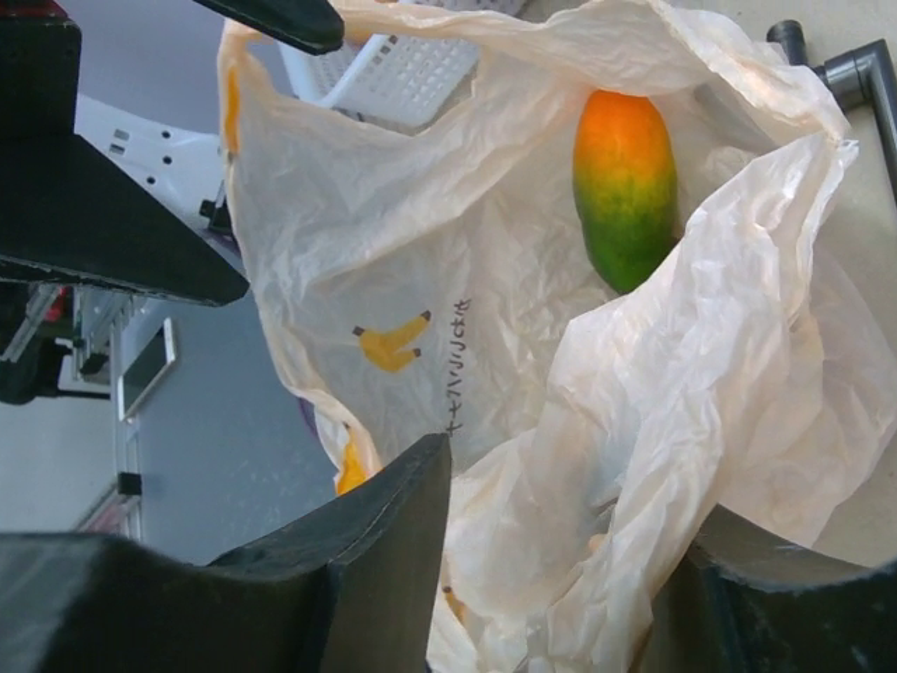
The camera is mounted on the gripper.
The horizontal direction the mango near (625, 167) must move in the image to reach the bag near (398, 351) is left.
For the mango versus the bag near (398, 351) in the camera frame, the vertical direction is up.
